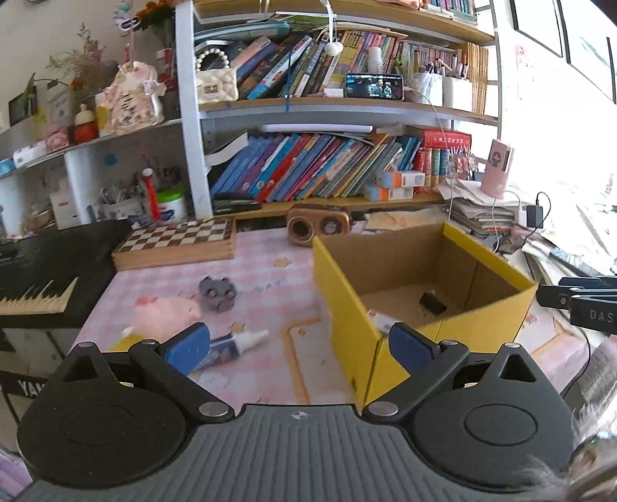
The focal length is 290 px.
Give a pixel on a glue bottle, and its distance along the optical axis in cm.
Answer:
(235,343), 34.5 cm

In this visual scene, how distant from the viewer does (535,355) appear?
0.983 ft

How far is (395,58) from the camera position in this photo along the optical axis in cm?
64.8

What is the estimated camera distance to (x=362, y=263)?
44.3 cm

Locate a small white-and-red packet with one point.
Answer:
[380, 318]

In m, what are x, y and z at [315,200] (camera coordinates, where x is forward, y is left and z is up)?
(0.807, -0.049, 0.160)

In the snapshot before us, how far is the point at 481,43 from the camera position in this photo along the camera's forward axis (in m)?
0.61

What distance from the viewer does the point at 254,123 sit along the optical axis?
814 mm

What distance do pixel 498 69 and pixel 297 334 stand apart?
38.74 inches

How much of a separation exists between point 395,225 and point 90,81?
0.99m

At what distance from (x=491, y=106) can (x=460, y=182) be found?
333 millimetres

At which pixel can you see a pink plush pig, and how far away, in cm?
(164, 313), 35.0 cm

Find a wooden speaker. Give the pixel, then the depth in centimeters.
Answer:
(317, 226), 59.9 centimeters

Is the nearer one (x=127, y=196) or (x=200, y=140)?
(x=200, y=140)

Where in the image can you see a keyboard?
(39, 270)

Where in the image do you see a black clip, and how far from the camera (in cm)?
(432, 303), 41.7 cm

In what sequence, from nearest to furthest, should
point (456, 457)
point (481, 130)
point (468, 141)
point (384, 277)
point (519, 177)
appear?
point (456, 457) → point (384, 277) → point (468, 141) → point (481, 130) → point (519, 177)

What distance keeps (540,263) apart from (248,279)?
594mm

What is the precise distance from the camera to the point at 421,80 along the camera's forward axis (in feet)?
2.00

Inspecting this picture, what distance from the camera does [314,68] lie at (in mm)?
651

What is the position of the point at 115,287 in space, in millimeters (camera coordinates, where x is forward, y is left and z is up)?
(510, 378, -63)

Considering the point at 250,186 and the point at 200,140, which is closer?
the point at 200,140

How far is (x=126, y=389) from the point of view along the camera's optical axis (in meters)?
0.06
